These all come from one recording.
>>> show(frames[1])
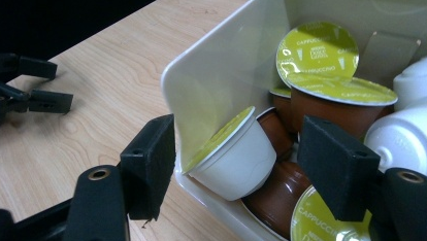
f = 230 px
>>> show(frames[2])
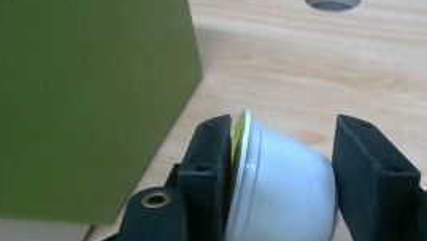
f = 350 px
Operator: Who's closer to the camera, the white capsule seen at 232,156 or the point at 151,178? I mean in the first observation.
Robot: the point at 151,178
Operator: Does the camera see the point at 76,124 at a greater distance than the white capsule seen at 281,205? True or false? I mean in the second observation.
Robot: true
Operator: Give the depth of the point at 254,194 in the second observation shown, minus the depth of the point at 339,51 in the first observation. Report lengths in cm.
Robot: -7.4 cm
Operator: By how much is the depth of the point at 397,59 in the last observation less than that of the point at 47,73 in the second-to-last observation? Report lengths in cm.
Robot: 8.5 cm
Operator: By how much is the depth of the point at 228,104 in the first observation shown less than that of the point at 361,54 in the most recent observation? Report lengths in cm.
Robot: 9.5 cm
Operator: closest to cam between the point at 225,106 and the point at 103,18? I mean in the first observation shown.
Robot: the point at 225,106
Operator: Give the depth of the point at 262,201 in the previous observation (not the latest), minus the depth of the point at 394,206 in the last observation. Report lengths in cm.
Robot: 4.9 cm
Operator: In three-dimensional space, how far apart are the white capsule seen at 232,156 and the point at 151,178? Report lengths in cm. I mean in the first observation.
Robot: 4.4 cm
